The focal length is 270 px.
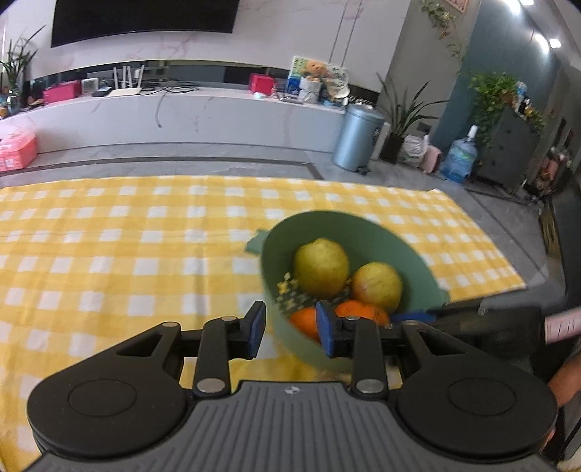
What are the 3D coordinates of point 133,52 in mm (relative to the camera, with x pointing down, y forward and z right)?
(-1173, 1138, -973)

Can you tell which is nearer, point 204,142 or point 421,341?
point 421,341

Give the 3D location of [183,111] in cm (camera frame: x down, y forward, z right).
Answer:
(-74.8, 132.4, -61.4)

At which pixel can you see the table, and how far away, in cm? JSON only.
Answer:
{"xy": [108, 254], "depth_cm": 28.8}

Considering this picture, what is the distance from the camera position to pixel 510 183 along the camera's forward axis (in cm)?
257.7

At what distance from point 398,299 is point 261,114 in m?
1.489

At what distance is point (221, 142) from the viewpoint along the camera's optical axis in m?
1.537

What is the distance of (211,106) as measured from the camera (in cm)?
136.1

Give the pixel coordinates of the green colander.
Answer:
(270,283)

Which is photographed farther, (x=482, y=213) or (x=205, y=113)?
(x=482, y=213)

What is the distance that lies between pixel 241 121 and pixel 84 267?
4.705 feet

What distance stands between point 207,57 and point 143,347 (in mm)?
1800

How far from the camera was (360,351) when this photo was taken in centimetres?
7.8

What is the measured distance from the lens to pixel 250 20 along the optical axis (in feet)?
4.054

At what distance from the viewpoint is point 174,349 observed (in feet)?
0.271

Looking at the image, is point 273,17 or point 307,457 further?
point 273,17

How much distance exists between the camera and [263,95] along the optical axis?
1.495 meters

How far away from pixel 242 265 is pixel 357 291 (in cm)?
14.3

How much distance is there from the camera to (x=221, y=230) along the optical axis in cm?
37.1
